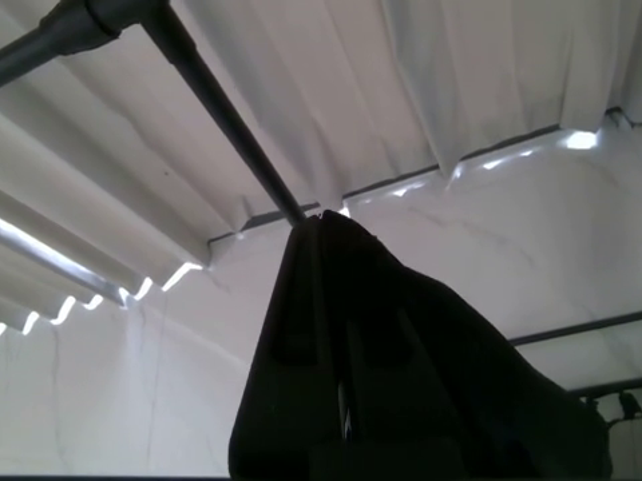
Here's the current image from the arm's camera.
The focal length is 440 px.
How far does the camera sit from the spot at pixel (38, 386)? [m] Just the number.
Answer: 1.609
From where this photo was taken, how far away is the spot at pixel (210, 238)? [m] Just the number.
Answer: 1.654
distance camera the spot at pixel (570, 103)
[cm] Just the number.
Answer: 131.8
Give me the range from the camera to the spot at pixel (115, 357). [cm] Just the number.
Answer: 155.8
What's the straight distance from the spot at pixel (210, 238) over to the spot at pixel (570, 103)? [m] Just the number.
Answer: 1.258
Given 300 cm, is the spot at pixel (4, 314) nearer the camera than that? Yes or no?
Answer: yes
